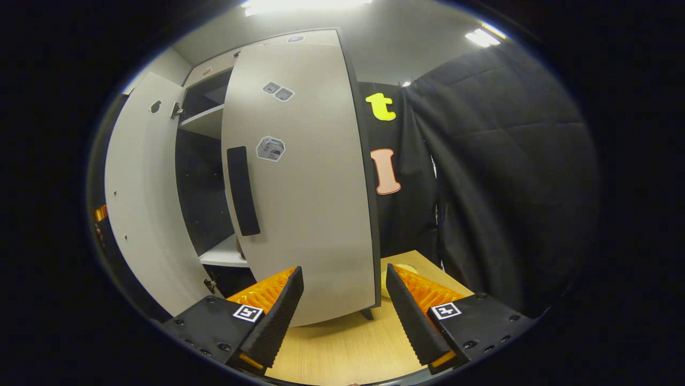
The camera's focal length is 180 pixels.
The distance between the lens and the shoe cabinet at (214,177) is 0.51 m.
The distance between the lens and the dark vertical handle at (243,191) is 0.24 m.
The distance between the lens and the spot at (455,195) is 0.85 m.
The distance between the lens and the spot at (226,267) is 0.46 m.
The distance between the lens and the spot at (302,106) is 0.26 m.
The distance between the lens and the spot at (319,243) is 0.30 m.
